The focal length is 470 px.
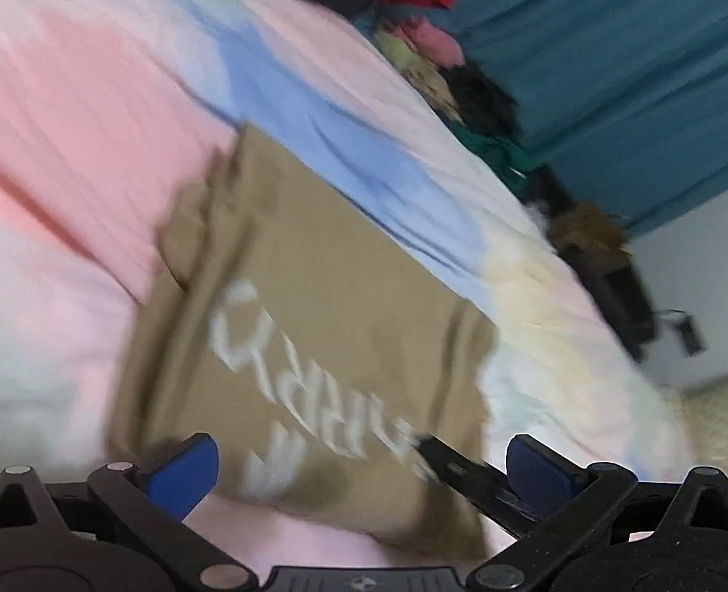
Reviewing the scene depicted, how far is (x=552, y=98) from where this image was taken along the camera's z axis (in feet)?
5.24

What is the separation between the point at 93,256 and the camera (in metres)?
0.20

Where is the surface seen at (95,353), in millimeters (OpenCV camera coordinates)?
(-116, 23, 178)

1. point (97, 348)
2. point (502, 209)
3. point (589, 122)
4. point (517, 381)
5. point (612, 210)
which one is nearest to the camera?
point (97, 348)

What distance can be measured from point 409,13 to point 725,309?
5.347ft

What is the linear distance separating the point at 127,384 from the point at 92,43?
8.92 inches

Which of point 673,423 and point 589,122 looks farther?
point 589,122

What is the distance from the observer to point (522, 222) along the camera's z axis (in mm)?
789

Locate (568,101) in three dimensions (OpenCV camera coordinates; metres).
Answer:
(0.797, -0.773, 1.600)

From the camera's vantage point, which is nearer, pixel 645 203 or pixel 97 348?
pixel 97 348

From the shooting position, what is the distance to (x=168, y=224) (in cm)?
24.0

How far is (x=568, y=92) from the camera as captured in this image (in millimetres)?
1570

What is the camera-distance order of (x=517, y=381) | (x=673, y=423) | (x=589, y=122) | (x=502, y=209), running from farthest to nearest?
(x=589, y=122) → (x=673, y=423) → (x=502, y=209) → (x=517, y=381)

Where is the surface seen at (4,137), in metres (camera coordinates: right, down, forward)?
(-0.174, -0.081, 0.168)

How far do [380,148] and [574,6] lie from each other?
4.737ft

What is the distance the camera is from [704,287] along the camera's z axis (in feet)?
5.28

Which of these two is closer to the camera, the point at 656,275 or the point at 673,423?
the point at 673,423

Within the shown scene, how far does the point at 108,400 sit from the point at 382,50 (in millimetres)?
1392

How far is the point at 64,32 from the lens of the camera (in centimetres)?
22.0

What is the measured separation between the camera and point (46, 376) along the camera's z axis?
155 mm

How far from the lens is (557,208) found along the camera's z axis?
1.86 meters

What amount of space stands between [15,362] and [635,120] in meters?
2.08

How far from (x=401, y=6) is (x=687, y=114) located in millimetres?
1283
